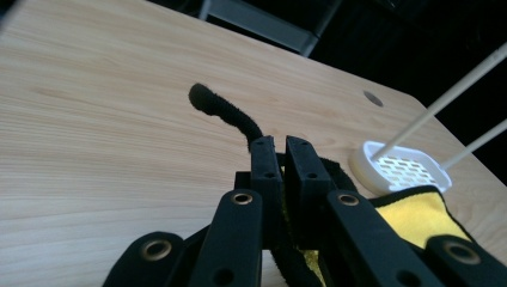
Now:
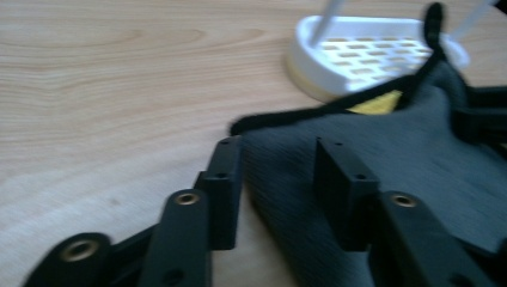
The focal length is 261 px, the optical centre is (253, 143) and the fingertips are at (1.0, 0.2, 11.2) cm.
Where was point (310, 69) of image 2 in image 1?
[370, 173]
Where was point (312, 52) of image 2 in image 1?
[372, 163]
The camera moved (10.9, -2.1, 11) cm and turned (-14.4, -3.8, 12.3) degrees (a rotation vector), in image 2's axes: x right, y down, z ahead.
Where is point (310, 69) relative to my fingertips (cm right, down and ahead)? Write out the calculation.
Match in image 1: (370, 173)
Lens distortion: small
Corrected for the turn = (370, 173) rotated by (14.4, 3.8, -12.3) degrees = (390, 78)
Parallax in x = 390 - 310 = 80 px
Pixels from centre = 390 - 253 = 137 px
Depth = (focal length * move right - pixels from centre * move ahead) / parallax = (261 * 10.9 - 137 * 11) / 80 = (2844.9 - 1507) / 80 = 1337.9 / 80 = 16.7 cm
Right of the camera = (x - centre x) * depth / focal length = (310 - 253) * 16.7 / 261 = 3.6 cm
Down from the camera = (y - centre y) * depth / focal length = (69 - 143) * 16.7 / 261 = -4.7 cm
Offset = (right, down, depth) - fingertips = (3.6, -4.7, 16.7) - (1.0, 0.2, 11.2) = (2.6, -4.9, 5.5) cm
If I closed now, would that point be between the fingertips? no
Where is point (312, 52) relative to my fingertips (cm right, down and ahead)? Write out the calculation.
Match in image 1: (372, 163)
Lens distortion: small
Corrected for the turn = (372, 163) rotated by (14.4, 3.8, -12.3) degrees = (391, 67)
Parallax in x = 391 - 312 = 79 px
Pixels from centre = 391 - 253 = 138 px
Depth = (focal length * move right - pixels from centre * move ahead) / parallax = (261 * 10.9 - 138 * 11) / 79 = (2844.9 - 1518) / 79 = 1326.9 / 79 = 16.8 cm
Right of the camera = (x - centre x) * depth / focal length = (312 - 253) * 16.8 / 261 = 3.8 cm
Down from the camera = (y - centre y) * depth / focal length = (52 - 143) * 16.8 / 261 = -5.9 cm
Offset = (right, down, depth) - fingertips = (3.8, -5.9, 16.8) - (1.0, 0.2, 11.2) = (2.8, -6.1, 5.6) cm
If I closed now, would that point be between the fingertips? no
